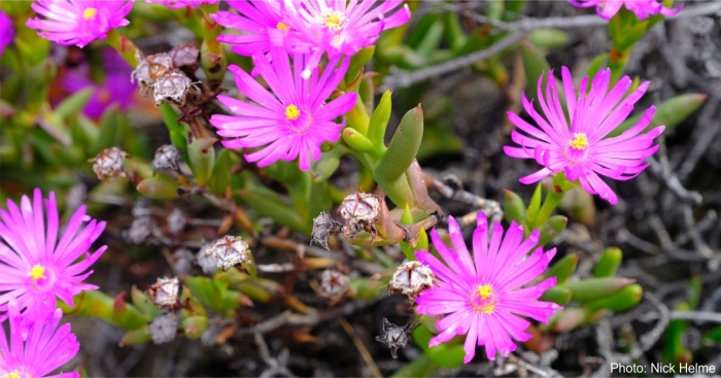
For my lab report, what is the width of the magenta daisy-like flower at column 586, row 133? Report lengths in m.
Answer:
0.030 meters
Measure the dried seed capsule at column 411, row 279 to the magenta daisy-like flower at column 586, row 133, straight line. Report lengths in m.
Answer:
0.048 meters
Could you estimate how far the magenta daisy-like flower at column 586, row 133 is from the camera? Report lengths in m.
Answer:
0.210 meters
